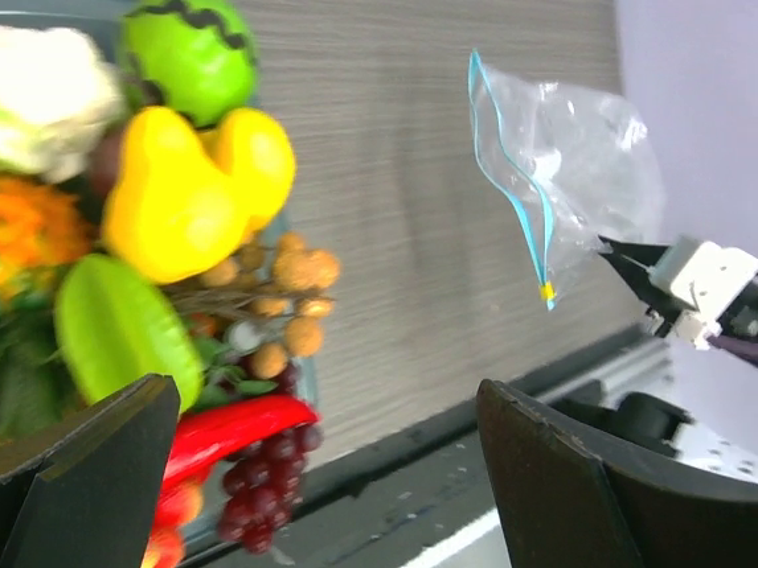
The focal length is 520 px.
Along where the gripper points, the separation between its tips and the red chili at (218, 432) is 6 cm.
Measured at the fingertips, my distance to the green watermelon at (185, 52) is 23 cm.
Lining my fingers up with the red chili at (218, 432) takes a sideways move of 7 cm left.
